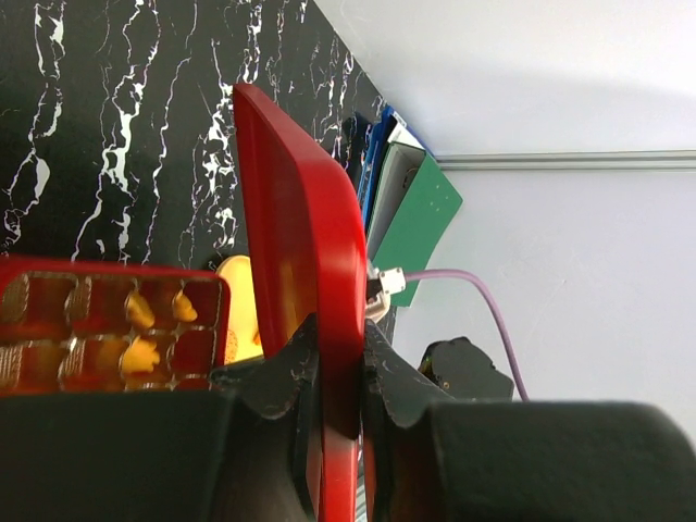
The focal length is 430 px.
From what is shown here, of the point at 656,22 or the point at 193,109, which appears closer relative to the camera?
the point at 193,109

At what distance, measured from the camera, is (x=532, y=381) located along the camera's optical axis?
2.840 ft

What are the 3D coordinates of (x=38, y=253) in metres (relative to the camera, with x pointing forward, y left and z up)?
(0.290, 0.215, 0.008)

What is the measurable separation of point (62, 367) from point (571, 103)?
0.774m

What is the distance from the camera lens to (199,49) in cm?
39.7

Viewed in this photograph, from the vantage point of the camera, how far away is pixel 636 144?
0.793m

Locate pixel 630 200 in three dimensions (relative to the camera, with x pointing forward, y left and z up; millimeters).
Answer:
(837, -559, 128)

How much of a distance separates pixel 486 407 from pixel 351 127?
2.254 ft

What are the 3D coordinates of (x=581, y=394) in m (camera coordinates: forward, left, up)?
(0.821, -0.453, -0.253)

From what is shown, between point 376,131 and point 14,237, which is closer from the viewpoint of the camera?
point 14,237

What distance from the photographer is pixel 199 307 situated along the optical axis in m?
0.350

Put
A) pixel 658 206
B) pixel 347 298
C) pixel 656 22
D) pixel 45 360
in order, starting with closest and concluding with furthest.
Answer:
pixel 347 298, pixel 45 360, pixel 656 22, pixel 658 206

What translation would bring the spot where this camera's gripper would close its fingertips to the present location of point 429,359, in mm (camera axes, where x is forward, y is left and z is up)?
(153, -58, -48)

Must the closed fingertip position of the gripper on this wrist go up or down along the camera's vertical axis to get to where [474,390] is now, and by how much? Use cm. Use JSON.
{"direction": "down", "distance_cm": 6.8}

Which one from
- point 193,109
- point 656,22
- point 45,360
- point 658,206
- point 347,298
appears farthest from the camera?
point 658,206

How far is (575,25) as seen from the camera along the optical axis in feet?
1.709

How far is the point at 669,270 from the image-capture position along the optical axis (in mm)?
790

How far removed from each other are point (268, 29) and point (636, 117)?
2.026 ft

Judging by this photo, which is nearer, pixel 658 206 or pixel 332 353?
pixel 332 353

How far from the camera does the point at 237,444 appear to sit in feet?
0.137

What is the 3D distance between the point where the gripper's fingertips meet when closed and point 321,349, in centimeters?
4.5

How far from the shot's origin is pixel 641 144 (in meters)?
0.791

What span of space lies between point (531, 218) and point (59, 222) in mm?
865

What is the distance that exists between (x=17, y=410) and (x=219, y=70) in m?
0.452

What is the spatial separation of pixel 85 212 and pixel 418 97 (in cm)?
60.9

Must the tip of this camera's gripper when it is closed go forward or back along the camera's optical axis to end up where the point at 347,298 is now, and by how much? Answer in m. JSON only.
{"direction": "back", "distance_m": 0.048}

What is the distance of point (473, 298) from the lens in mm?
948
